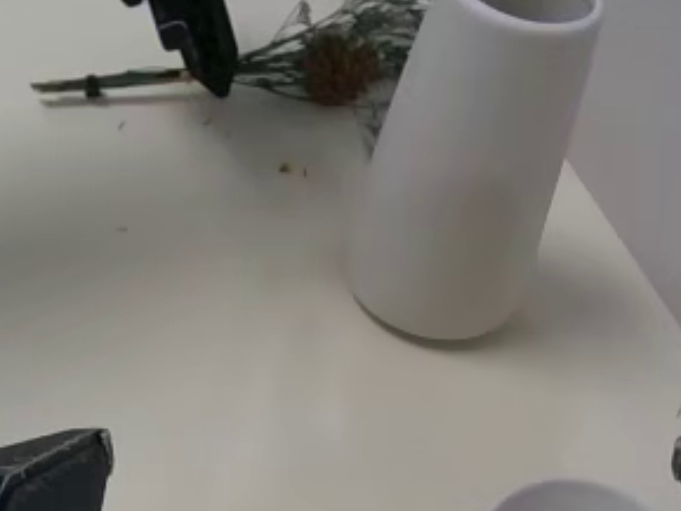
Q: What is the depth value of point 382,3 in m?
A: 0.514 m
Q: Is it point 88,208 or point 276,441 that's farther from the camera?
A: point 88,208
Q: Find the distance between point 55,196 and the camera. I need it in m.
A: 0.425 m
